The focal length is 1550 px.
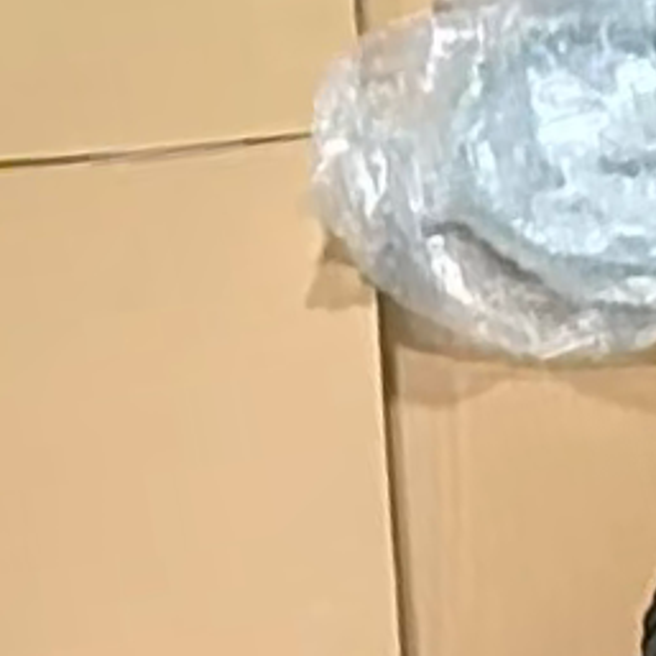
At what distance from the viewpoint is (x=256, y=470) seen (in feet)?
1.662

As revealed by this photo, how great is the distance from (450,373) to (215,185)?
119 mm

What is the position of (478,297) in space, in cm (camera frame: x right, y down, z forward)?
(5.5, -1.1, 57.3)

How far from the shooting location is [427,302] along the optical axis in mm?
549

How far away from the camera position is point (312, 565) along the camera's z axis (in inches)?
18.80

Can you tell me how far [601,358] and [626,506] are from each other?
0.062 meters

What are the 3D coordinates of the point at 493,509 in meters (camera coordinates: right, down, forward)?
(0.055, 0.060, 0.517)

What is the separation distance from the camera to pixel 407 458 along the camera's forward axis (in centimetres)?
52.9

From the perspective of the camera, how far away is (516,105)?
23.85 inches

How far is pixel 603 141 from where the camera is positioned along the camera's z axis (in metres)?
0.596

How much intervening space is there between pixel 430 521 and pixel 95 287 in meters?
0.154

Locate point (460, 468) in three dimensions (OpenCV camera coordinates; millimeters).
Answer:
(45, 48, 528)

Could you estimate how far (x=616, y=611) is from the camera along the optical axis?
489mm

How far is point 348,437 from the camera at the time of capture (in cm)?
50.5

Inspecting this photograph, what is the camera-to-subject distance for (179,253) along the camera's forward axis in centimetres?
57.5
